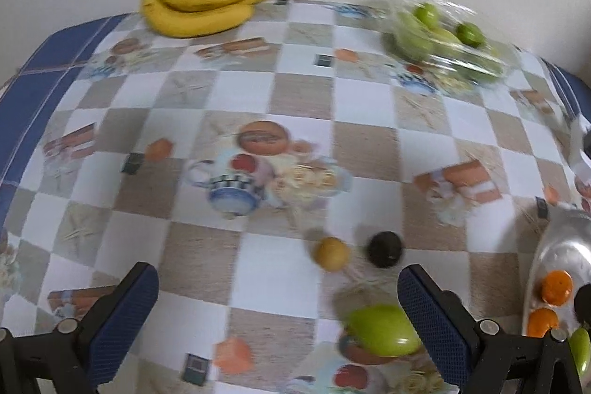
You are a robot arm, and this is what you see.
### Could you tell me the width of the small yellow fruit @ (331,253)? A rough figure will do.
About 3 centimeters.

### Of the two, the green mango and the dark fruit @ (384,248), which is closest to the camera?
The green mango.

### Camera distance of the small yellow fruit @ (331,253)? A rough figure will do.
About 20 centimeters.

